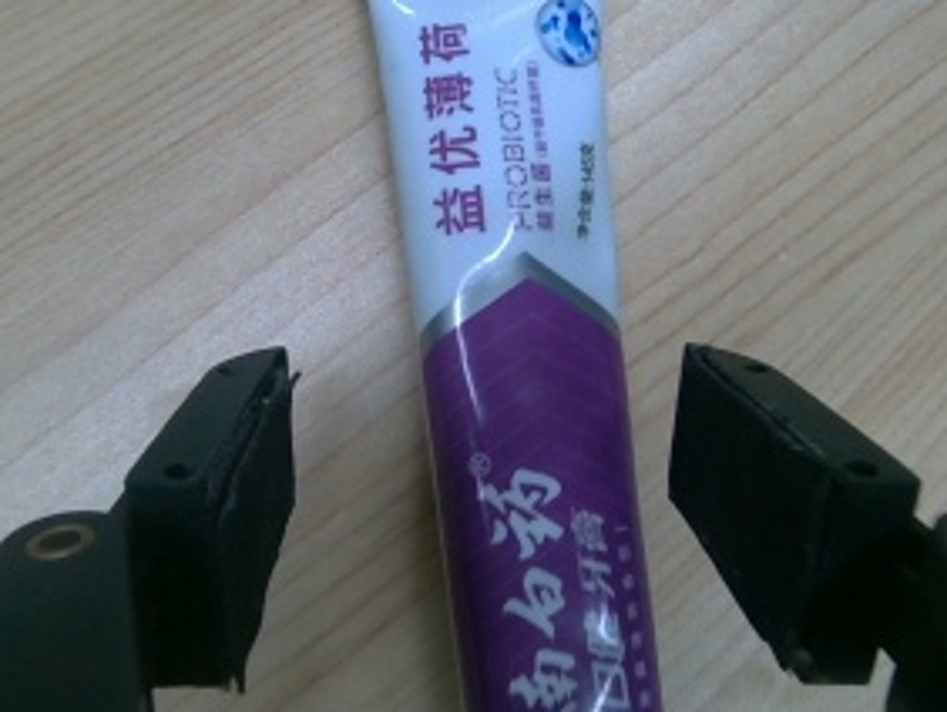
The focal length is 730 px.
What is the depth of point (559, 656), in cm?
10.7
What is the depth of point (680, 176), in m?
0.139
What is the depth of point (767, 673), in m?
0.132
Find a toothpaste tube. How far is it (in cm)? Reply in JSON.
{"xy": [485, 21], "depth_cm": 12.4}
